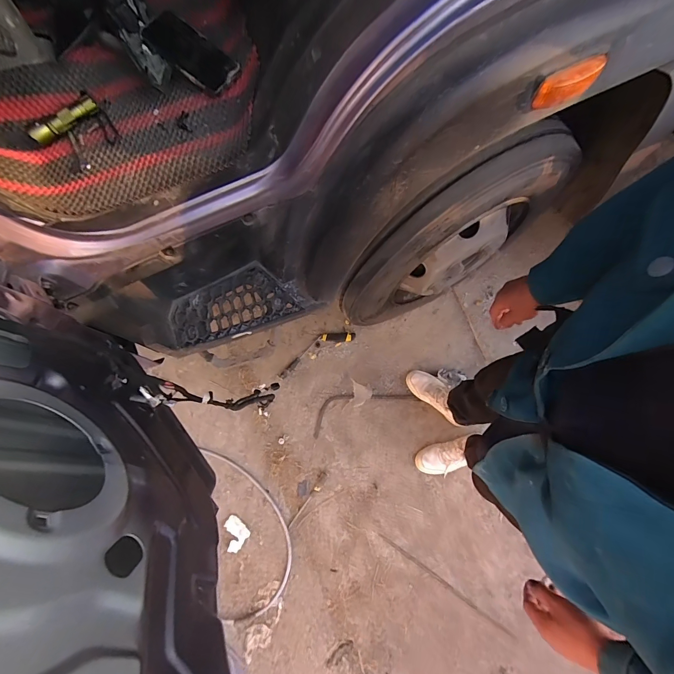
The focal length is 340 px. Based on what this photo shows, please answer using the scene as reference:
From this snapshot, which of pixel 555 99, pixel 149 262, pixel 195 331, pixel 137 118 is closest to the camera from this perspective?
pixel 555 99

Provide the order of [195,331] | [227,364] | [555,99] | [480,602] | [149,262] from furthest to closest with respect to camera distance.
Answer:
[480,602] > [227,364] > [195,331] > [149,262] > [555,99]

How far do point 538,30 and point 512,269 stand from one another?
1189 mm

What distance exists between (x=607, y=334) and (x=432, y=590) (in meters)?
1.400

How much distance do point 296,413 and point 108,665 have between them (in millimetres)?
1197

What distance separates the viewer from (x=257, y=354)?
109.9cm

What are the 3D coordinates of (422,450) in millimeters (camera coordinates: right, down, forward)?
(334, 442, 1335)

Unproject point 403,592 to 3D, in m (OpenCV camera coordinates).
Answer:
(0.242, 0.932, 1.255)

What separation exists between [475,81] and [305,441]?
1.250m

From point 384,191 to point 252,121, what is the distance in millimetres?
242

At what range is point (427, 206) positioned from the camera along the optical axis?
2.572 feet

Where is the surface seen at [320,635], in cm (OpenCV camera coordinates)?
(-5.7, 105.9, 121.9)

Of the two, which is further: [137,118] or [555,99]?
[137,118]

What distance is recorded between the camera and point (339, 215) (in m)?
0.629

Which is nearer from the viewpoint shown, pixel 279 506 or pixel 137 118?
pixel 137 118

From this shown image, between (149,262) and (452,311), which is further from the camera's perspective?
(452,311)

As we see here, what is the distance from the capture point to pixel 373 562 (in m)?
1.287

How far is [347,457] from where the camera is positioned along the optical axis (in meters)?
1.367

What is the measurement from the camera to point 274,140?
574 mm

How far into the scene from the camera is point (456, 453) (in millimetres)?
1279

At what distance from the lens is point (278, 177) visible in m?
0.624

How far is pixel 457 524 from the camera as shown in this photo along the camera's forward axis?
1307 mm

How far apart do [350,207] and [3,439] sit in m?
0.576
